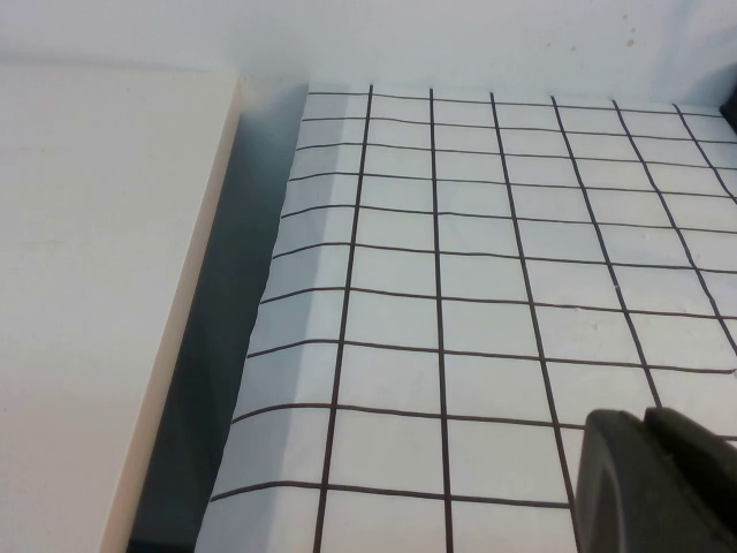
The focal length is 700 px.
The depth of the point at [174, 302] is 38.7 cm.
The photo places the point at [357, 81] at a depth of 61.2 cm.
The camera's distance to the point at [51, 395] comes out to 33.1 cm.
